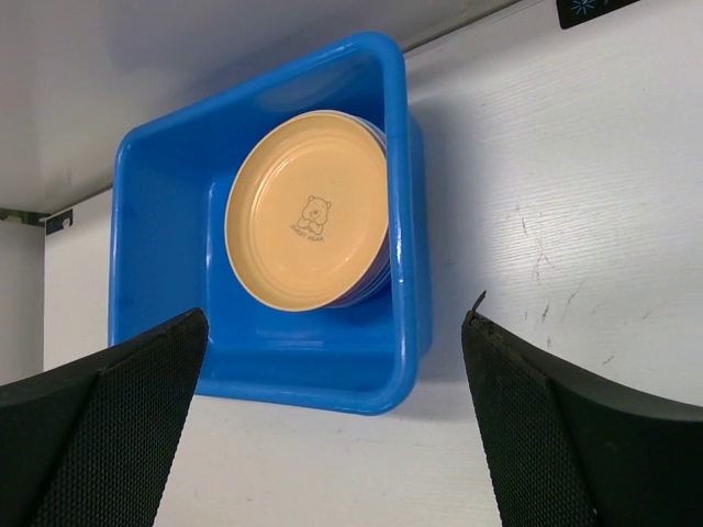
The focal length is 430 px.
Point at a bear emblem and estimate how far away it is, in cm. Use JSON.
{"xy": [313, 219], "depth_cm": 44.0}
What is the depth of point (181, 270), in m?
0.581
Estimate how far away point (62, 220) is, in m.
0.856
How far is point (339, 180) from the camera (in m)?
0.426
